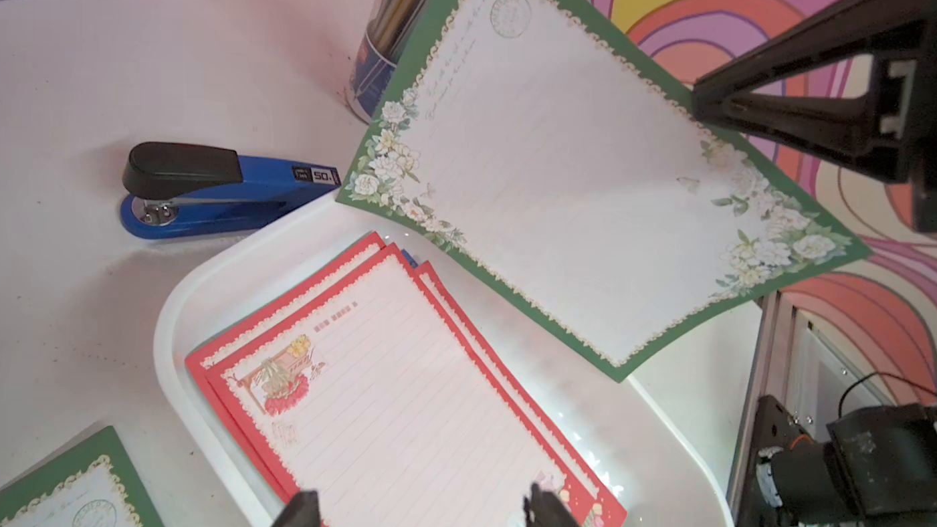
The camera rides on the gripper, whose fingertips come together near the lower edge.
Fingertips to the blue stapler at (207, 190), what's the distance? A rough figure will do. roughly 27cm
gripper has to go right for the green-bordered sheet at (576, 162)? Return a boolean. true
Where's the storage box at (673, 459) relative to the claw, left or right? right
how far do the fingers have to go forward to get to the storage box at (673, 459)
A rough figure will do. roughly 17cm
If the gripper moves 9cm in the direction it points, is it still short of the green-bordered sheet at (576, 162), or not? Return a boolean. true
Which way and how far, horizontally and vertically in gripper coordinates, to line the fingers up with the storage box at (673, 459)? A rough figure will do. right: 19cm / down: 19cm
